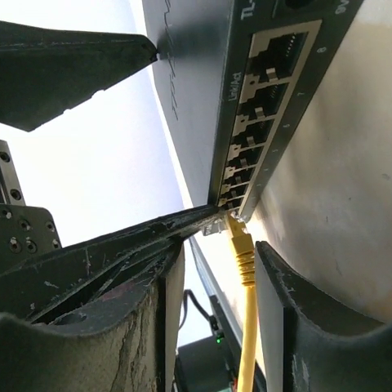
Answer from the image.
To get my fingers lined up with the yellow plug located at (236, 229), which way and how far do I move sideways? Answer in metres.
0.008m to the right
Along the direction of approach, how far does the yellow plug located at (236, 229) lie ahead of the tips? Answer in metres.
0.007m
